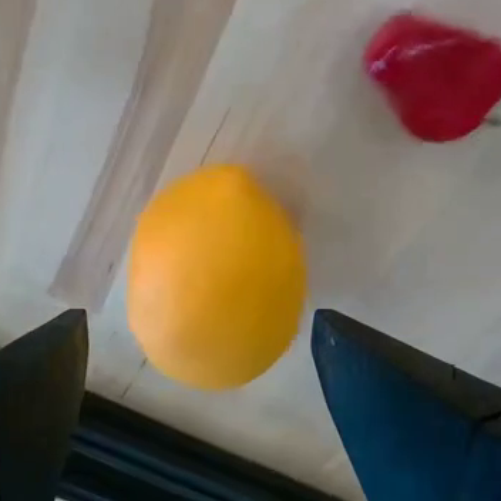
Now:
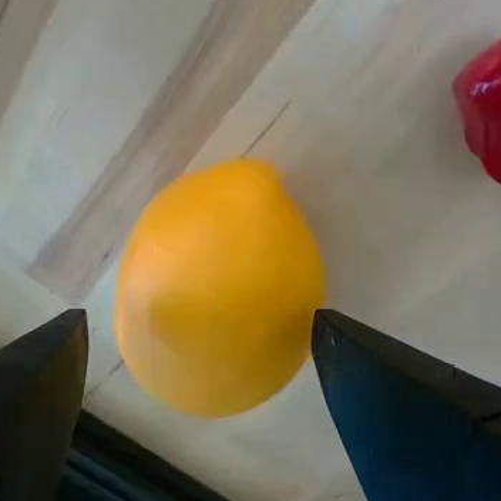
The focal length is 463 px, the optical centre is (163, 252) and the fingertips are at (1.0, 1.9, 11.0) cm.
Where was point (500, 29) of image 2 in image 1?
[385, 15]
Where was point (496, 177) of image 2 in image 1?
[418, 136]
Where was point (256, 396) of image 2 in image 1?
[260, 365]
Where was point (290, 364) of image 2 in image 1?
[285, 331]
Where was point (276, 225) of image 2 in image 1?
[251, 215]
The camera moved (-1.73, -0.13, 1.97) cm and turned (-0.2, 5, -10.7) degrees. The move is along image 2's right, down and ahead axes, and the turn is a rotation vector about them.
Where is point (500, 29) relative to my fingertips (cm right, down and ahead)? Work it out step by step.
Match in image 1: (385, 15)
Lens distortion: small
Corrected for the turn = (385, 15) rotated by (0.2, -5, 10.7) degrees = (376, 63)
Parallax in x = 376 - 500 = -124 px
Pixels from centre = 376 - 163 = 213 px
Depth = (focal length · move right - pixels from centre · move ahead) / parallax = (463 · (-1.73) - 213 · 1.97) / (-124) = (-800.99 - 419.61) / (-124) = -1220.6 / (-124) = 9.8 cm
Right of the camera = (x - centre x) · depth / focal length = (500 - 163) · 9.8 / 463 = 7.1 cm
Down from the camera = (y - centre y) · depth / focal length = (29 - 252) · 9.8 / 463 = -4.7 cm
Offset = (right, down, depth) - fingertips = (7.1, -4.7, 9.8) - (1.0, 1.9, 11.0) = (6.1, -6.6, -1.2) cm
Would closing now pinch that exact spot? no
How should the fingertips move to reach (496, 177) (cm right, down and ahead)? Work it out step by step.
Match in image 1: (418, 136)
Lens distortion: small
Corrected for the turn = (418, 136) rotated by (0.2, -5, 10.7) degrees = (384, 183)
Parallax in x = 384 - 496 = -112 px
Pixels from centre = 384 - 163 = 221 px
Depth = (focal length · move right - pixels from centre · move ahead) / parallax = (463 · (-1.73) - 221 · 1.97) / (-112) = (-800.99 - 435.37) / (-112) = -1236.36 / (-112) = 11.0 cm
Right of the camera = (x - centre x) · depth / focal length = (496 - 163) · 11.0 / 463 = 7.9 cm
Down from the camera = (y - centre y) · depth / focal length = (177 - 252) · 11.0 / 463 = -1.8 cm
Offset = (right, down, depth) - fingertips = (7.9, -1.8, 11.0) - (1.0, 1.9, 11.0) = (6.9, -3.7, 0.0) cm
Would closing now pinch that exact spot? no
